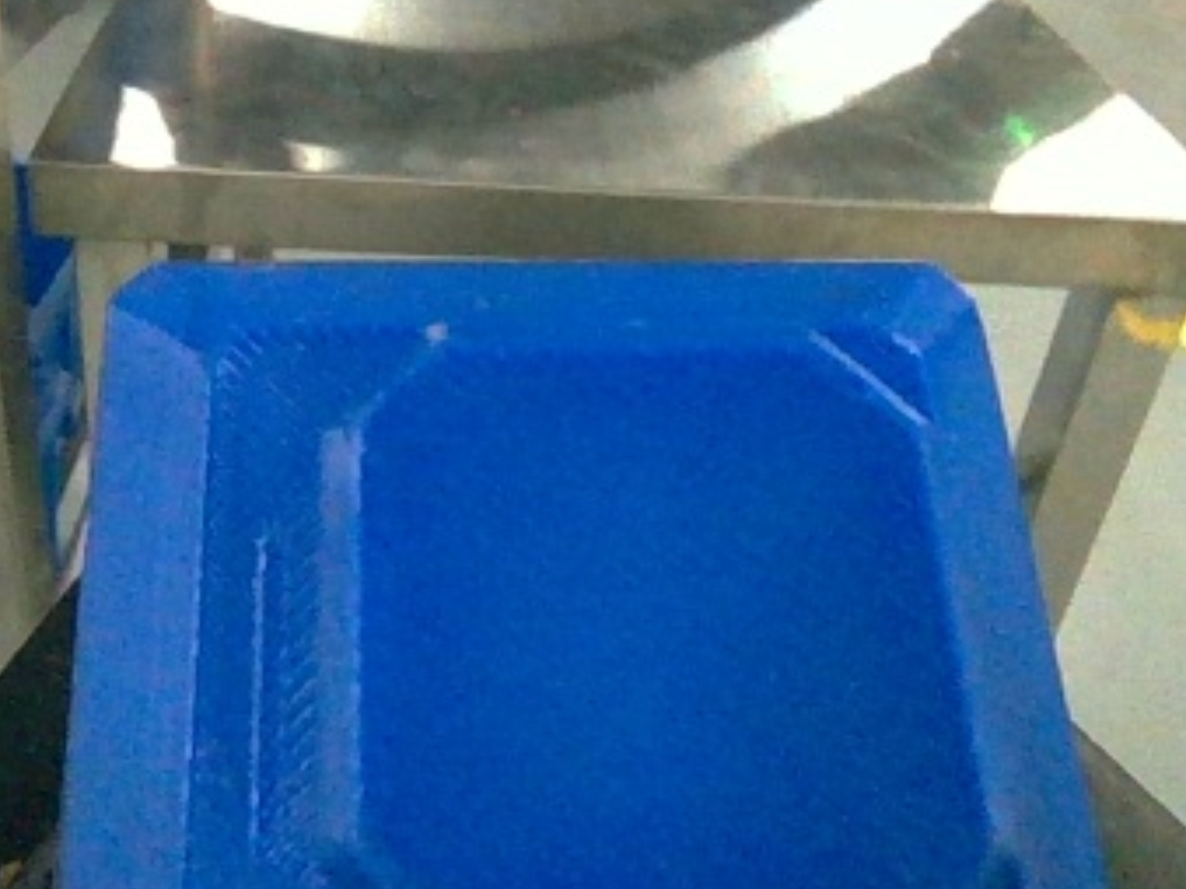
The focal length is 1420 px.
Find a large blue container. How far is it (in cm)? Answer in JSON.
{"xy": [565, 698], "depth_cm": 6.3}
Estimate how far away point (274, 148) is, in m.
0.645
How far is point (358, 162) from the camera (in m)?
0.641
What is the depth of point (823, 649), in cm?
6.3
